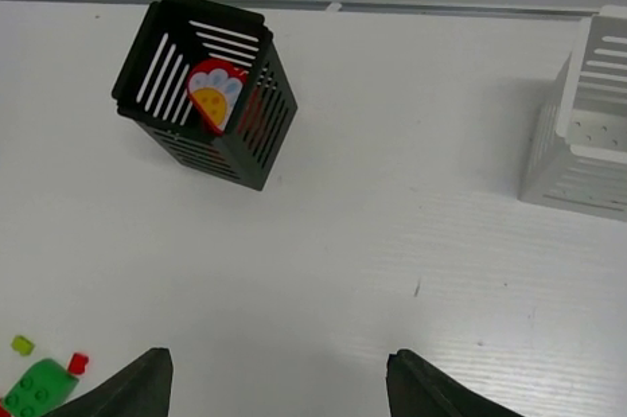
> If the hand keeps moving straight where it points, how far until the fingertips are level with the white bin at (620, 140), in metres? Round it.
The approach-axis offset between the TCP and the white bin at (620, 140) is 0.23 metres.
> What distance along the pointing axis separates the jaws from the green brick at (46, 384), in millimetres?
The approach-axis offset between the TCP and the green brick at (46, 384) is 126 millimetres.
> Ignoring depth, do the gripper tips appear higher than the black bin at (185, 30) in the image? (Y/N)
N.
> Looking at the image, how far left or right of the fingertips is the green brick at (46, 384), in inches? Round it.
In the left-right direction, the green brick at (46, 384) is displaced from the claw by 7 inches left.
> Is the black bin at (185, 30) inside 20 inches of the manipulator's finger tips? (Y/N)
Y
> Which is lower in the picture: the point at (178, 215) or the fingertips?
The fingertips are lower in the picture.
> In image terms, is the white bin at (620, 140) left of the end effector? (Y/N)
N
